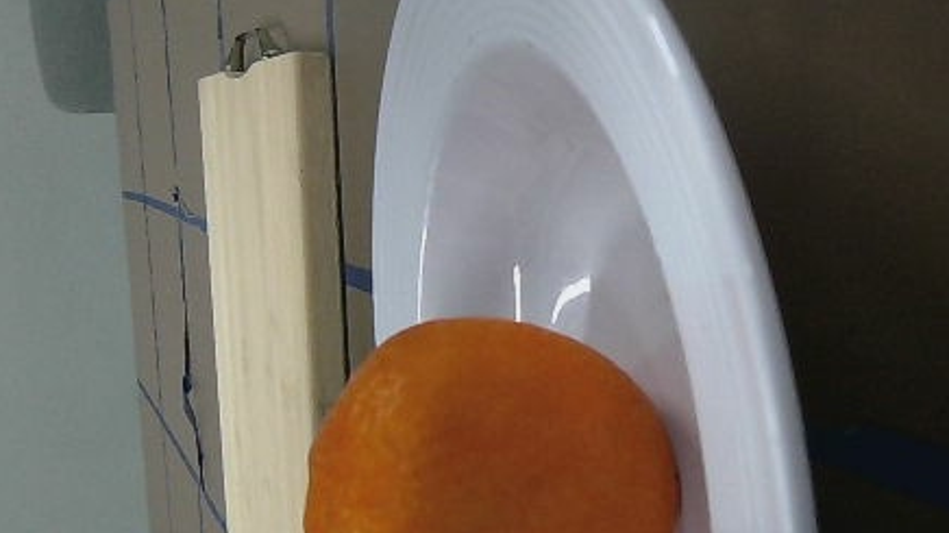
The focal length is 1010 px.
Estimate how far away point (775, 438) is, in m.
0.107
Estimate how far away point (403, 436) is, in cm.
16.0
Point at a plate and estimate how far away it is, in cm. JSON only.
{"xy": [562, 192], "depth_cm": 22.5}
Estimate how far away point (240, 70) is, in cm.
55.2
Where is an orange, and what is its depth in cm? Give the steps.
Position in the image: (493, 464)
Endpoints: (309, 492), (674, 520)
Span in the image = √((674 − 309)² + (520 − 492)²) = 366 px
Physical span ≈ 6.2 cm
Depth = focal length × physical span / span in the image = 1010 × 6.2 / 366 = 17.1 cm
